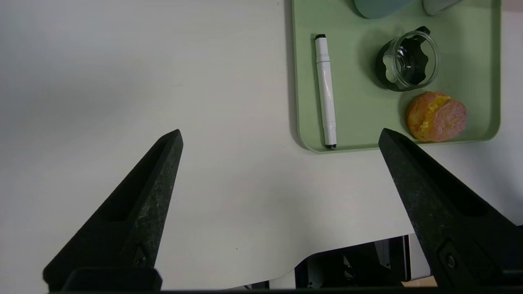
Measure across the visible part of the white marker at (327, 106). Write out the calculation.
Actual size: about 15.5 cm
Edges: (320, 34), (332, 148)
Apparent size = sqrt((332 - 320)^2 + (148 - 34)^2) = 115 px
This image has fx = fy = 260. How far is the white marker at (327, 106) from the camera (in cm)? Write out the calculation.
Distance = focal length * actual size / apparent size = 260 * 15.5 / 115 = 35.0 cm
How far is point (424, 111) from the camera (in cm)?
37.7
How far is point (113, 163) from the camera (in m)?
0.306
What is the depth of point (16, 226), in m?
0.282
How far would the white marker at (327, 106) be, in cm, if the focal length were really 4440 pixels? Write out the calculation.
Distance = focal length * actual size / apparent size = 4440 * 15.5 / 115 = 598.4 cm
